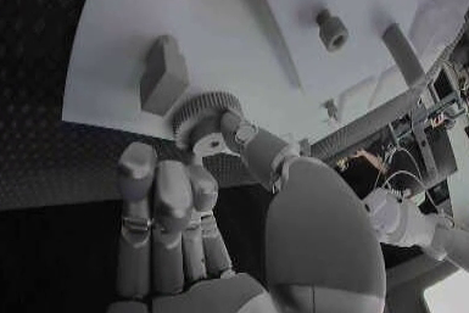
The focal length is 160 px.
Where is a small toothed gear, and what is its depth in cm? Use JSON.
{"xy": [206, 107], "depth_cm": 10.8}
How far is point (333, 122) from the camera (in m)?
0.255
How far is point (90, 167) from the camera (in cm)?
12.4
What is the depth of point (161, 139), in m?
0.139
